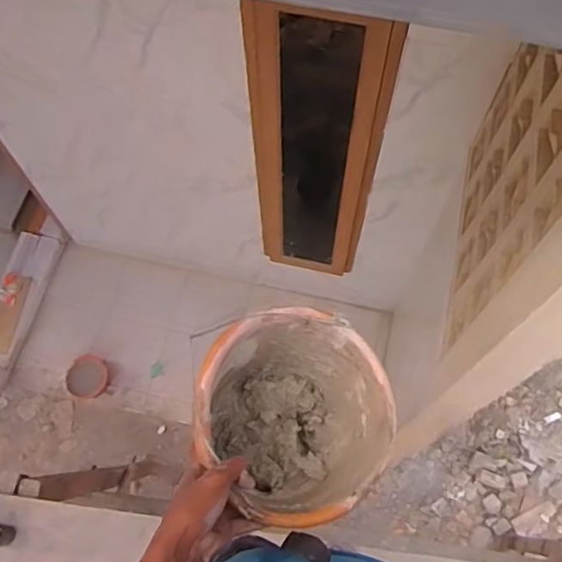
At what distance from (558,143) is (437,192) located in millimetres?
1235

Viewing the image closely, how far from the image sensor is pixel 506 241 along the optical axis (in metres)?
1.394

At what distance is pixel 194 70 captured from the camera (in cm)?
231.1

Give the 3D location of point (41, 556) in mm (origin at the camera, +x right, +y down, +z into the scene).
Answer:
(-636, 733, 1489)

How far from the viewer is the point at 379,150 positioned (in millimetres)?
2269

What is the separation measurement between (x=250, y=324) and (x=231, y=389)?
0.160 metres

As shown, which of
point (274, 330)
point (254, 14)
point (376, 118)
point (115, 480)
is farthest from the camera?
point (115, 480)

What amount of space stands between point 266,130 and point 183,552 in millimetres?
2042

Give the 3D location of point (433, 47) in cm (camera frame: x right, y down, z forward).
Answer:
(45.3, -68.6, 176.9)

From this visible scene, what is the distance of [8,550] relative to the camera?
4.890 feet

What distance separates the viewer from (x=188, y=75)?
7.711ft

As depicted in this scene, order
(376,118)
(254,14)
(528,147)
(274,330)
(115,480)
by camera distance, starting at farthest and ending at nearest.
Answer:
1. (115,480)
2. (376,118)
3. (254,14)
4. (528,147)
5. (274,330)

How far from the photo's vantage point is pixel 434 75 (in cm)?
185.6

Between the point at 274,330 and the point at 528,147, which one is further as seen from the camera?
the point at 528,147

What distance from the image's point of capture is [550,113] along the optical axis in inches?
49.85

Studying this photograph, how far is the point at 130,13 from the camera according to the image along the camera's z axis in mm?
2028

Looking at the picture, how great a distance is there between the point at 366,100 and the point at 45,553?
67.53 inches

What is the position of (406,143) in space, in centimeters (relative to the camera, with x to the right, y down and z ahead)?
(46.9, -50.5, 219.4)

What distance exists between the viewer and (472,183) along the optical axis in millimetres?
1913

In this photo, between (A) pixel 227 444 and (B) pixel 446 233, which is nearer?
(A) pixel 227 444

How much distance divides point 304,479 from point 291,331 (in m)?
0.188

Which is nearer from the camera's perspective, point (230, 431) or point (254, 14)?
point (230, 431)

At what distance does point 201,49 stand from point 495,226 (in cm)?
130.9
